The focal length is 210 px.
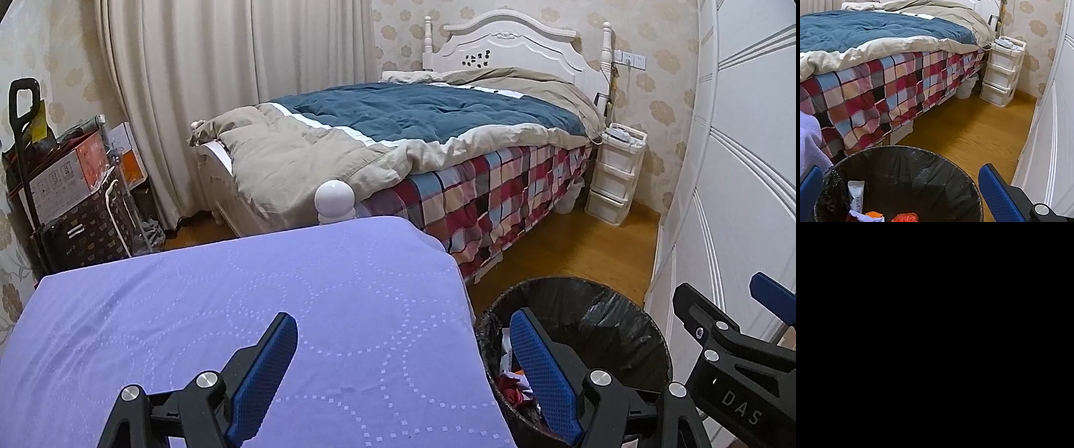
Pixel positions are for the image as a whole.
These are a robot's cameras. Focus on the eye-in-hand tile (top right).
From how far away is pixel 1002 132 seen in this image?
4.950 feet

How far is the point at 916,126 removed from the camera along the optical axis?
141.0 cm

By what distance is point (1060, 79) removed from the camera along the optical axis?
752mm

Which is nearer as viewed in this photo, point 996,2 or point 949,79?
point 949,79

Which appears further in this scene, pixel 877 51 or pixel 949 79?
pixel 949 79

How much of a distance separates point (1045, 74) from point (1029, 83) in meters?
0.20

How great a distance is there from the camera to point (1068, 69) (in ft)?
2.05

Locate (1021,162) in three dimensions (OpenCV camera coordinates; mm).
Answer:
(474, 280, 1064)

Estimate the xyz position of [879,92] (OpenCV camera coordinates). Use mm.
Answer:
(-219, -73, 769)

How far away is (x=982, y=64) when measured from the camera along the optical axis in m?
1.80

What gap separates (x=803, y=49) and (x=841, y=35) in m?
0.19

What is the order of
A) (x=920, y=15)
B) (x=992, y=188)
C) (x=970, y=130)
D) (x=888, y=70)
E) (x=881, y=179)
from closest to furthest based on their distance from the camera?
(x=992, y=188)
(x=881, y=179)
(x=888, y=70)
(x=970, y=130)
(x=920, y=15)

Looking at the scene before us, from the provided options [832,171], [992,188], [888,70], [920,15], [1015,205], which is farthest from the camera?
[920,15]

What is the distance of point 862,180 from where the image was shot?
383 mm

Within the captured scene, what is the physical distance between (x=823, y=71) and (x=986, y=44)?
1.36 m

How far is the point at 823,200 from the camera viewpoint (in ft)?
0.90

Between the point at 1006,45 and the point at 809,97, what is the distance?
154.8 cm

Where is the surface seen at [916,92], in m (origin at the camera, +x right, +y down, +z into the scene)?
(-0.100, -0.088, 1.001)

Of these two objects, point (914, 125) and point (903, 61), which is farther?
point (914, 125)

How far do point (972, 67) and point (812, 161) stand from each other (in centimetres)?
144.8

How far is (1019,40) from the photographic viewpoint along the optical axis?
1.83 metres

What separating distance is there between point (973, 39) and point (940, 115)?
2.004 ft

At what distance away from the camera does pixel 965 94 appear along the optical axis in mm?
1804
